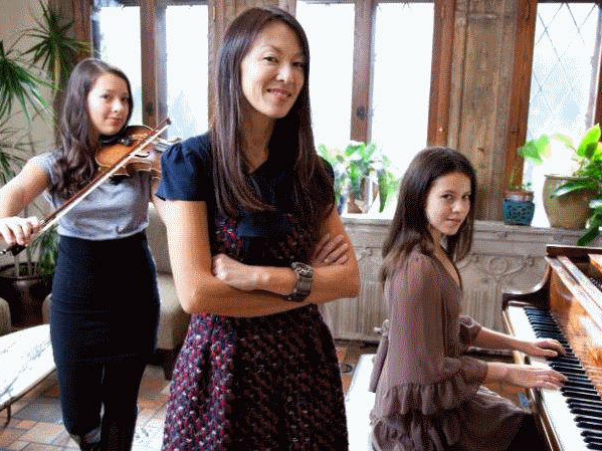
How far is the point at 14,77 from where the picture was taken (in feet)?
11.8

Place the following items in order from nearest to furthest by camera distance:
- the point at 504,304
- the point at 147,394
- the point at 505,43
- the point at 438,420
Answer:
the point at 438,420 → the point at 504,304 → the point at 147,394 → the point at 505,43

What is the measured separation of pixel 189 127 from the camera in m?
4.03

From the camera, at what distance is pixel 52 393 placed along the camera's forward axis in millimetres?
2870

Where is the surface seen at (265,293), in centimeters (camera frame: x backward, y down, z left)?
(-96, 11, 6)

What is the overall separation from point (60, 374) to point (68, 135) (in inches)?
26.1

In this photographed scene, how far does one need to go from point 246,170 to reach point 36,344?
5.97ft

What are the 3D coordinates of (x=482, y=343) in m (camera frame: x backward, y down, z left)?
(-1.71, 0.35, -0.54)

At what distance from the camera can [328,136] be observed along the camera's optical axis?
12.7ft

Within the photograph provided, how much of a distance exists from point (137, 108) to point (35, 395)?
2.07 metres

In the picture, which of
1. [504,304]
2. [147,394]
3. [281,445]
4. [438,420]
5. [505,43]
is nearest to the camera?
[281,445]

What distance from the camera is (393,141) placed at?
3.78 metres

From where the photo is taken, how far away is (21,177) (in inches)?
60.3

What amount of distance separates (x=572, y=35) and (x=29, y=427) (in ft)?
11.7

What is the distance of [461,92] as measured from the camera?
11.4 ft

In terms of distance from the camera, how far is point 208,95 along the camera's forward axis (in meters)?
3.90

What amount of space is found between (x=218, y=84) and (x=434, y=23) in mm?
2850

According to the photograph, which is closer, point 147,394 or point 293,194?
point 293,194

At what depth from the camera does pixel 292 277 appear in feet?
3.18

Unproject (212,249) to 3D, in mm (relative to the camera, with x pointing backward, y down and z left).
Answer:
(-994, 41, 152)

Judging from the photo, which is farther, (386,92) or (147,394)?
(386,92)

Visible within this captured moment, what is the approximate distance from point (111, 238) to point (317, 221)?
776mm
